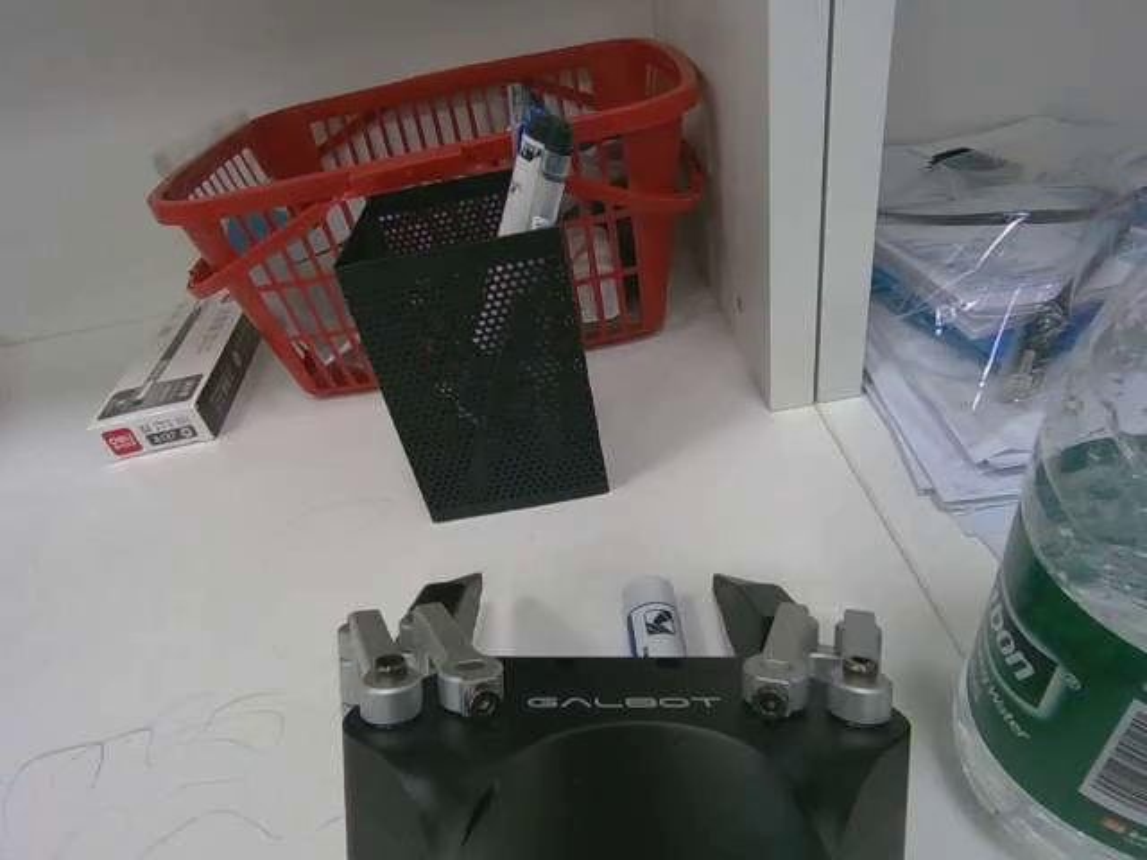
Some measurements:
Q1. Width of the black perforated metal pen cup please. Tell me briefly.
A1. Approximately 70 mm.

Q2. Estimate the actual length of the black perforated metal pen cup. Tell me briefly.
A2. Best guess, 128 mm.

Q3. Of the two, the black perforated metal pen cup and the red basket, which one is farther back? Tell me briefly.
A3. It's the red basket.

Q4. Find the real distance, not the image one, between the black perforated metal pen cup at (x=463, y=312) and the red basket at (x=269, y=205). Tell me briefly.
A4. ~119 mm

